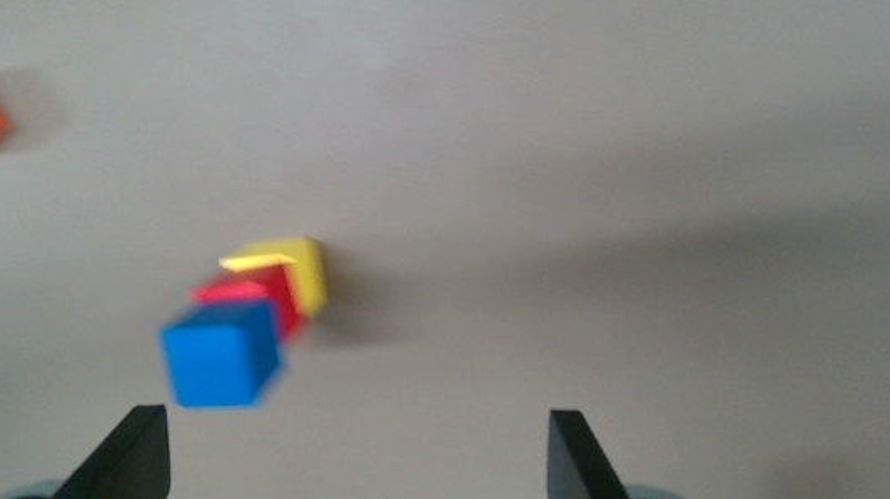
1. From the tips of the fingers, how far forward along the approach axis is the red block at column 268, row 281? Report lengths in centimeters.
24.6
2. From the fingertips, how far forward (along the gripper axis) is the yellow cube at column 301, row 256? Report lengths in centimeters.
30.4
3. Can you tell how far the blue block at column 221, row 351 is from the camera? Report lengths in centimeters.
34.9
4. What lateral correction lines the TCP up with the blue block at column 221, row 351? Report lengths in centimeters.
8.9 to the left
